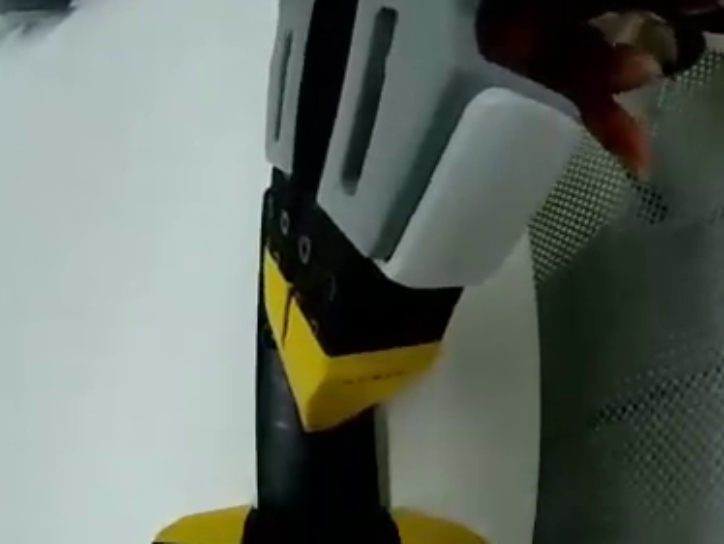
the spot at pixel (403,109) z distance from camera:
2 inches
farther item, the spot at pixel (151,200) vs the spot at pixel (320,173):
the spot at pixel (151,200)
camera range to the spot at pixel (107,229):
7 inches
